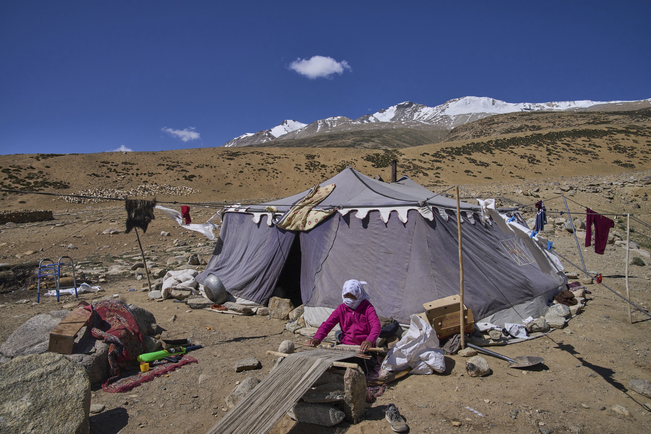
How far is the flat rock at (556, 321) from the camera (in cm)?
600.0
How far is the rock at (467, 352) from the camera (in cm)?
466.0
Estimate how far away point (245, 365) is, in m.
4.31
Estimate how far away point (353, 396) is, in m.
3.29
